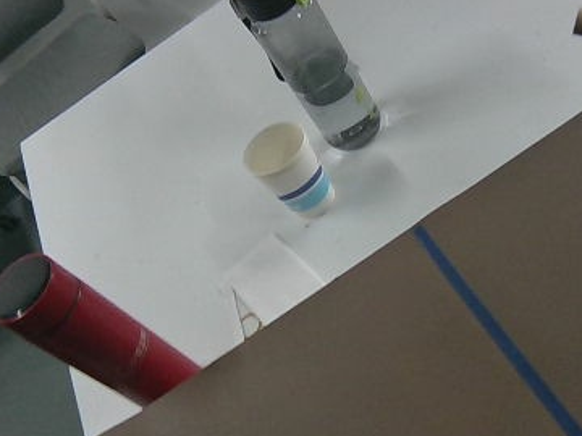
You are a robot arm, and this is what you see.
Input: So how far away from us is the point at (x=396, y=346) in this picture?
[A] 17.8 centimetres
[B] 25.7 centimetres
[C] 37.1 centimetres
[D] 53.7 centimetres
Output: [D]
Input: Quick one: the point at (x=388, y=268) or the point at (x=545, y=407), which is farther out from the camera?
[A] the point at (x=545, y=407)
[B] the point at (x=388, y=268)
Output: [B]
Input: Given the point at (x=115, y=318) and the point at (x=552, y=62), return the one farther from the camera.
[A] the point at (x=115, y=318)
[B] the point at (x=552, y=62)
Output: [B]
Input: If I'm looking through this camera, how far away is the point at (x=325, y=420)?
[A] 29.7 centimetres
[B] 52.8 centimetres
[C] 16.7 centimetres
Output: [B]
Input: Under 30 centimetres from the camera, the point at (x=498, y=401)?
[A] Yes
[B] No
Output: [B]
